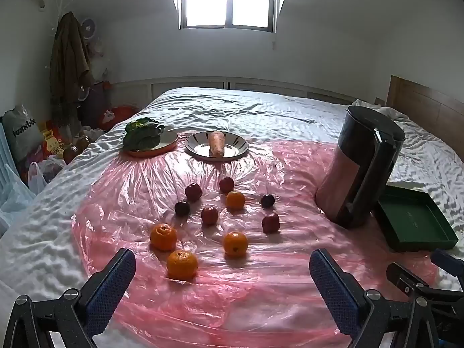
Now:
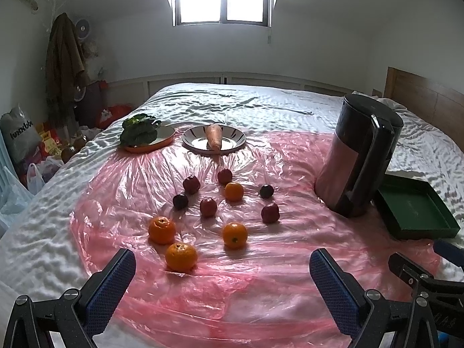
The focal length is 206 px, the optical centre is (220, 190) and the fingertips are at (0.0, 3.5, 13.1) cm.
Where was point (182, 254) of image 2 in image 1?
[183, 262]
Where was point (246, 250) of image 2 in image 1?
[246, 259]
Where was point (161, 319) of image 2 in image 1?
[162, 325]
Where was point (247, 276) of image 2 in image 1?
[247, 285]
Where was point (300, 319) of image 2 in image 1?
[297, 328]
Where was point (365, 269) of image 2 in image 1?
[362, 280]
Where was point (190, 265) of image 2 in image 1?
[191, 273]
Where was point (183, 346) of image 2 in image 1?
out of view
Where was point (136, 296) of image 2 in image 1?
[138, 302]
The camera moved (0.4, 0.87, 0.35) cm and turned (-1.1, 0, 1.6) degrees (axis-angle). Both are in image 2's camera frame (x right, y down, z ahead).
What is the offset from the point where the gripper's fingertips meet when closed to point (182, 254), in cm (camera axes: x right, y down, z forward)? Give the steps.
Same point in image 1: (183, 262)
Lens distortion: small
Corrected for the turn = (183, 262) rotated by (1.1, 0, -1.6) degrees = (185, 259)
Parallax in y = 259 - 254 = 5 px, too small to triangulate
Estimated depth ≈ 26.4 cm
Right of the camera ≈ -5.2 cm
Down from the camera ≈ 8.6 cm
From the fingertips = (right, down, depth) - fingertips = (-5.2, 8.6, 26.4) - (0.0, 3.5, 13.1) = (-5.2, 5.1, 13.3) cm
Between the fingers? no
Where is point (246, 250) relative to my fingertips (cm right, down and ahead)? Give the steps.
Same point in image 1: (246, 259)
Lens distortion: small
Corrected for the turn = (246, 259) rotated by (1.1, 0, -1.6) degrees = (248, 254)
Parallax in y = 254 - 250 = 4 px, too small to triangulate
Estimated depth ≈ 29.5 cm
Right of the camera ≈ 3.8 cm
Down from the camera ≈ 8.9 cm
From the fingertips = (right, down, depth) - fingertips = (3.8, 8.9, 29.5) - (0.0, 3.5, 13.1) = (3.8, 5.4, 16.4) cm
Between the fingers? no
